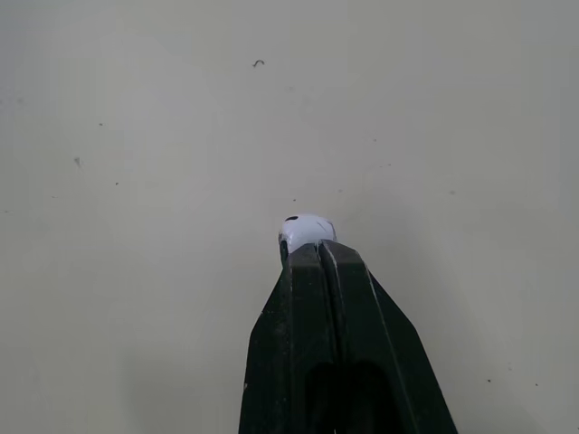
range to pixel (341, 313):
2.5 in.
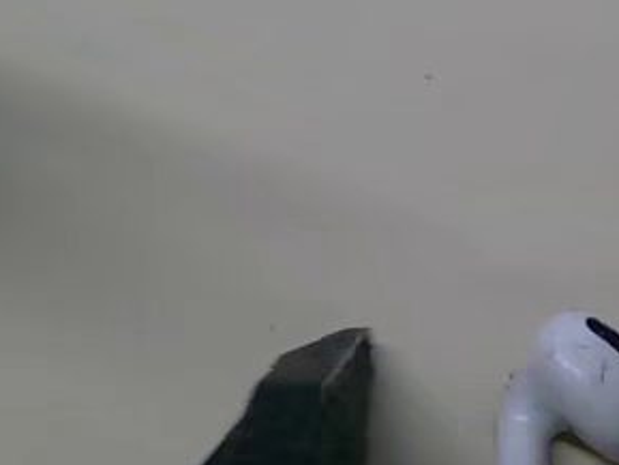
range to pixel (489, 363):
4.0 in.
